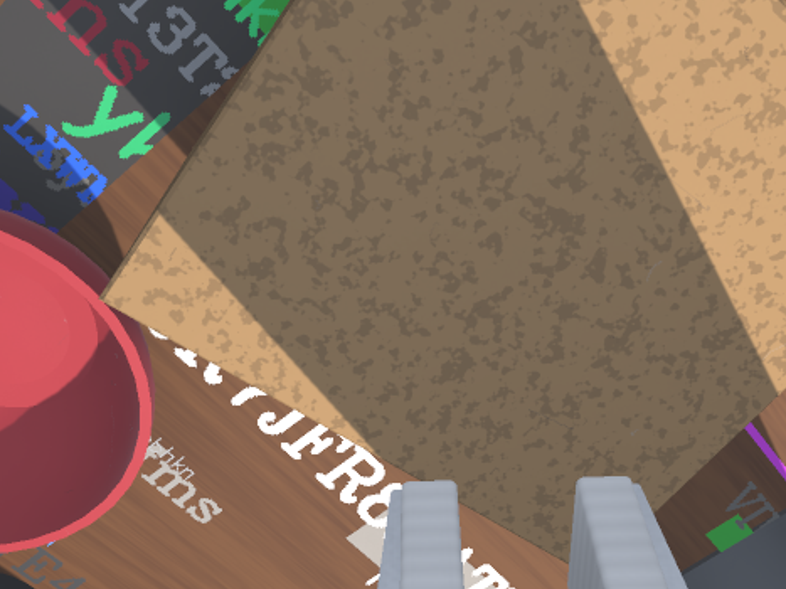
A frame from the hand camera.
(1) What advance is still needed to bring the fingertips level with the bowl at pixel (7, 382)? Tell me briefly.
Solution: It's 151 mm.
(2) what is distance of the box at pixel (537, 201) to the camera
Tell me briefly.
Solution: Roughly 158 mm.
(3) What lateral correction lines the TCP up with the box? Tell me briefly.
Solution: For the box: 12 mm right.
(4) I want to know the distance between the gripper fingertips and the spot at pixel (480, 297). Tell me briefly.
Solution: It's 74 mm.
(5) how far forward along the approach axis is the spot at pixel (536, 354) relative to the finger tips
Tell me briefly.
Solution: That'd be 73 mm.
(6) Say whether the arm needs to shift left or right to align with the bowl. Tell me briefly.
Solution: Left, as far as I can tell.
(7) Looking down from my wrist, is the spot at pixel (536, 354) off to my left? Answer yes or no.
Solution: no
